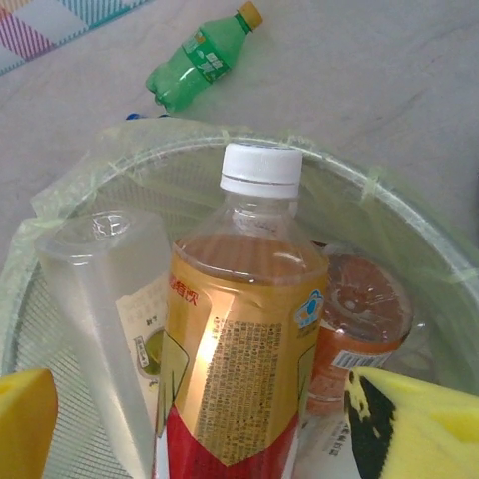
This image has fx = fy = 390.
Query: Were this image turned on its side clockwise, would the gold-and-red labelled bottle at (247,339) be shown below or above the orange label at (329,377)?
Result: above
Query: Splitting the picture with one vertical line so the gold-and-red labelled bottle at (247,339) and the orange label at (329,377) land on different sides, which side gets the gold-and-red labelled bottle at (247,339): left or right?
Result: left
